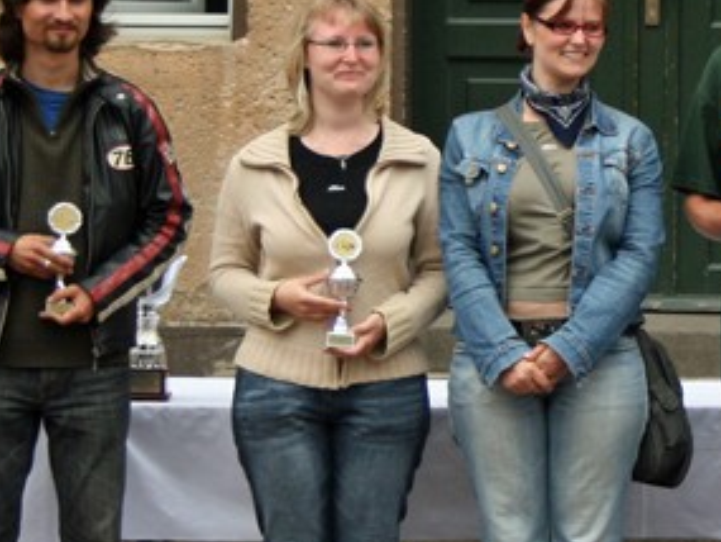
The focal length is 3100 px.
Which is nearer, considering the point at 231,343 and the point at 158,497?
the point at 158,497

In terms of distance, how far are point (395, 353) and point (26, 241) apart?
893mm

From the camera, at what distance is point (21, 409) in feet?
23.9

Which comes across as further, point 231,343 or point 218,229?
point 231,343

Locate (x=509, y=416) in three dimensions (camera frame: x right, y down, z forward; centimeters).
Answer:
(34, 33, 712)

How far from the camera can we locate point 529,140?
7.14 metres

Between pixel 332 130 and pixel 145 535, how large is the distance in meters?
1.12

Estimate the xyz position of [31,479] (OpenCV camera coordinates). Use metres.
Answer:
(-0.81, 0.51, 7.60)

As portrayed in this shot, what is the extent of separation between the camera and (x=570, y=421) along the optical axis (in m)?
7.10

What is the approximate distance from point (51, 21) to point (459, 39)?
14.6 feet

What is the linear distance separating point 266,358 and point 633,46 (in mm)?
4610

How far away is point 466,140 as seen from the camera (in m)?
7.17

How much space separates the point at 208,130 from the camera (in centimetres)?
1138

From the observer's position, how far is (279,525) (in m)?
7.21

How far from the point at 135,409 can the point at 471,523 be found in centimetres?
88

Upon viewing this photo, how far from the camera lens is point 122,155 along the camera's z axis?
289 inches

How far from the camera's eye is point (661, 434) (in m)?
7.13

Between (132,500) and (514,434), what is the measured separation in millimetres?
1051

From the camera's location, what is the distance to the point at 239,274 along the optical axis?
7271mm

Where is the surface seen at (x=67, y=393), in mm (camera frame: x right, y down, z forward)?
(-689, 288, 7279)

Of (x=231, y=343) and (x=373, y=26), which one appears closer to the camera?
(x=373, y=26)
